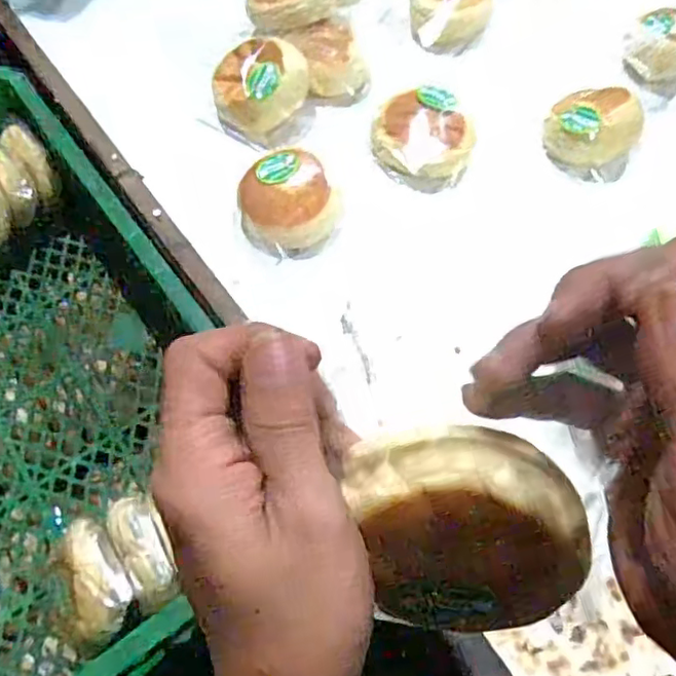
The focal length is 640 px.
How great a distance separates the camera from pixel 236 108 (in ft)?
1.979

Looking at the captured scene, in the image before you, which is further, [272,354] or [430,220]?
[430,220]

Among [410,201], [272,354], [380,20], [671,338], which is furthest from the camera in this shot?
[380,20]

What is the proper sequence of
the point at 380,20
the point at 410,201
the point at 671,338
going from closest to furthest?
1. the point at 671,338
2. the point at 410,201
3. the point at 380,20

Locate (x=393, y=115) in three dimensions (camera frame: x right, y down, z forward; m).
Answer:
(0.052, -0.206, 0.590)

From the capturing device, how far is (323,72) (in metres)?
0.621

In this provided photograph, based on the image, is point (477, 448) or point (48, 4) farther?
point (48, 4)

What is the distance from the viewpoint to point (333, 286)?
0.542m

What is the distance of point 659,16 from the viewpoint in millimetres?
642

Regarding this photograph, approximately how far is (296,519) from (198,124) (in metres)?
0.539

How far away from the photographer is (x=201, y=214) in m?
0.576

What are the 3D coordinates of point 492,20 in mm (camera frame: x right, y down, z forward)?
(167, -342, 686)

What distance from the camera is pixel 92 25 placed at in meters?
0.713

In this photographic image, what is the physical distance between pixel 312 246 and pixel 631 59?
0.374m

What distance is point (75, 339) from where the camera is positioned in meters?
0.727

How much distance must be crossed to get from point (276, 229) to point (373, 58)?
0.242 metres

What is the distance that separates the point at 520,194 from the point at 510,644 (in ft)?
1.254

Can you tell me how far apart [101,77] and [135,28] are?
88 millimetres

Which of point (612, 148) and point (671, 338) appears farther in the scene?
point (612, 148)

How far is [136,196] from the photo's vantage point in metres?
0.573

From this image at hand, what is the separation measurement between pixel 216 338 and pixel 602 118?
50.5 centimetres

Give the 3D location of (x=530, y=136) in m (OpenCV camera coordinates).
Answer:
(0.189, -0.198, 0.625)

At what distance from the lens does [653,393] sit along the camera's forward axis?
0.548 ft
